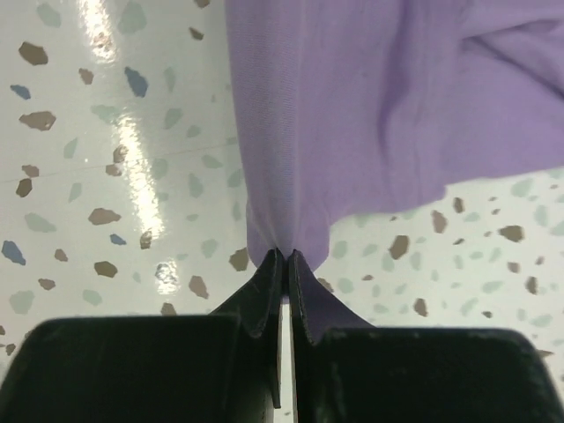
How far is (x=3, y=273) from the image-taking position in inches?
9.45

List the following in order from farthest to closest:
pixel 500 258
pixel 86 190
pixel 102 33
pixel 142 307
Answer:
1. pixel 500 258
2. pixel 142 307
3. pixel 86 190
4. pixel 102 33

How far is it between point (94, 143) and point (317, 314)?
213mm

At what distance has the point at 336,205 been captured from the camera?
25.6 cm

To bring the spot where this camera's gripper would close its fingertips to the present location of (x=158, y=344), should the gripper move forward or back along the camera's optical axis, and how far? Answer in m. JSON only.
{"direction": "back", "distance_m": 0.117}

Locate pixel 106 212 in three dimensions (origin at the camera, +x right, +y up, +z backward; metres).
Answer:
(-0.128, 0.003, -0.240)

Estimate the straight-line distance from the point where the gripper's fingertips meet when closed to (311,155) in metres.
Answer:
0.113

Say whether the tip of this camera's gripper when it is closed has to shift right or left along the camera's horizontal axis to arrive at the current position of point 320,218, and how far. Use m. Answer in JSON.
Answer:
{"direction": "right", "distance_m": 0.024}

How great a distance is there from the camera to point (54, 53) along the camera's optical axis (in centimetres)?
21.2

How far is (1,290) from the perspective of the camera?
0.243 m

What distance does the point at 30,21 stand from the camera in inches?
8.12

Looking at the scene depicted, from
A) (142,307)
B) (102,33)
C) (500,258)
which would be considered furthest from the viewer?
(500,258)

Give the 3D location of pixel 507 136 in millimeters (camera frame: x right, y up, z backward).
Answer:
(166, 62, -262)

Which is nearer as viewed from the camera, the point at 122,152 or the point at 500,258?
the point at 122,152

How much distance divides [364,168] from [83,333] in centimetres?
23.6

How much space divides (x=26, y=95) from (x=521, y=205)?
0.374 m

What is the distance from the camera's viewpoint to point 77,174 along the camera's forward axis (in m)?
0.231

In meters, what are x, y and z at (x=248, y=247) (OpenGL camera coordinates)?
(-0.030, -0.022, -0.257)

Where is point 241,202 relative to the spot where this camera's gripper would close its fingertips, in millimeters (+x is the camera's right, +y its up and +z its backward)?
(-33, 29, -104)

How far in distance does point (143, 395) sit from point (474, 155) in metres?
0.287

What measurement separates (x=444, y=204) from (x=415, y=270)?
59 millimetres

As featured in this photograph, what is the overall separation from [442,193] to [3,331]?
34.7 cm

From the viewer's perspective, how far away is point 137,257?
0.826ft

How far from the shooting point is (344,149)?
247 mm

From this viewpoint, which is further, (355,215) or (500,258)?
(500,258)

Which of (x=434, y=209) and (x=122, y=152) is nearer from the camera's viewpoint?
(x=122, y=152)

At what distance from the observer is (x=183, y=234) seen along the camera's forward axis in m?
0.253
